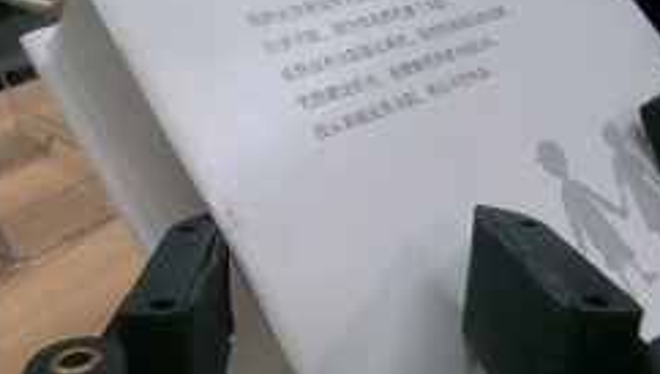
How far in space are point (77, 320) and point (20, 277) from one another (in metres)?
0.048

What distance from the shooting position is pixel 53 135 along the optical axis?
365mm

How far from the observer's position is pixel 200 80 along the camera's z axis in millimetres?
98

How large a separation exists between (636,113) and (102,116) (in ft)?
0.440

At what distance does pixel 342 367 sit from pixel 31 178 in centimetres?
30.9

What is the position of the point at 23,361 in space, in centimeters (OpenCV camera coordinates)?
(-11.9, 6.7, 21.7)

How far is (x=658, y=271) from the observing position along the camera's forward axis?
0.133m

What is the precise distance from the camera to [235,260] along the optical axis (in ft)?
0.298

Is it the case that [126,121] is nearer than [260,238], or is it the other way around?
[260,238]

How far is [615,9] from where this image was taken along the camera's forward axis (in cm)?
17.8

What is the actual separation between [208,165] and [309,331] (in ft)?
0.099

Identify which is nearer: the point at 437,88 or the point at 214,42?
the point at 214,42

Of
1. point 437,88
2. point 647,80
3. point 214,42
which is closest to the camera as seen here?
point 214,42

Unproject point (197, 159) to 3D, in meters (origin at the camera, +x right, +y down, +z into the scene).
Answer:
(-0.021, -0.004, 0.093)

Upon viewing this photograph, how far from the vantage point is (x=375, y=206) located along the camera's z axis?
0.102 meters

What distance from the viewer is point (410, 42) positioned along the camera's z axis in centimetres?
12.5

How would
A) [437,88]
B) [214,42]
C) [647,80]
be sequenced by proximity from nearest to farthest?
[214,42] → [437,88] → [647,80]

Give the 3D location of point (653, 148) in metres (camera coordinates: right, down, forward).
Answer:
(0.080, -0.009, 0.152)

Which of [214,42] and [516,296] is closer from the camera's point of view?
[516,296]

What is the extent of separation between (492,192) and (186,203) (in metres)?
0.058

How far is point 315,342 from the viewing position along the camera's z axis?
8.8cm

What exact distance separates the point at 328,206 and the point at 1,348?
0.190 m

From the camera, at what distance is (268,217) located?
9.3cm
